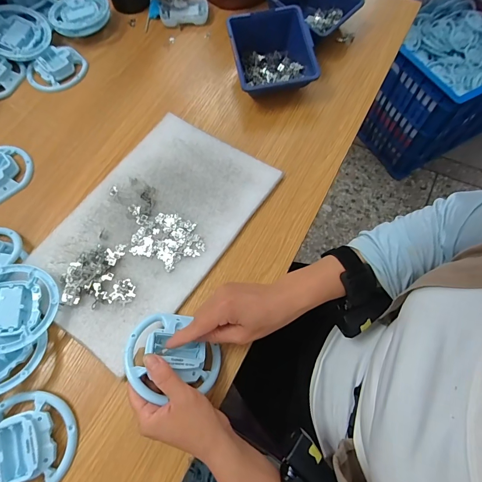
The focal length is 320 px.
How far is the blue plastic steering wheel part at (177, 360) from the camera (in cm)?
35.4
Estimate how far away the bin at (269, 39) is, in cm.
52.2
